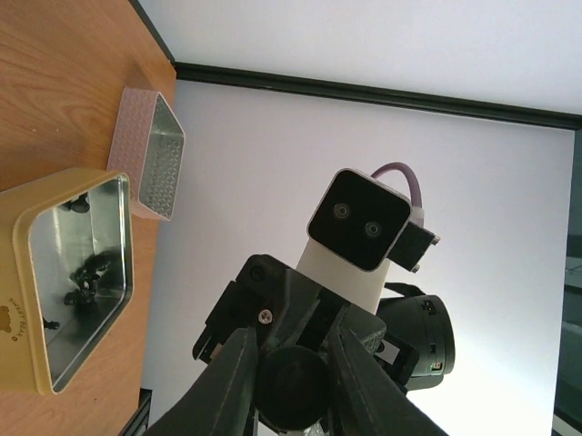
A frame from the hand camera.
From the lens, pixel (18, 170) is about 0.324 metres away.
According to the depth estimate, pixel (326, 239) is 0.184 metres from the camera.
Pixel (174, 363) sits 0.804 metres from the camera.
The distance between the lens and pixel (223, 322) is 0.189 metres.
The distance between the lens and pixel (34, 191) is 0.318 metres.
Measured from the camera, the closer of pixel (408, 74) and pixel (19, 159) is pixel (19, 159).
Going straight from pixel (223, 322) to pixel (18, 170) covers 0.273 metres.
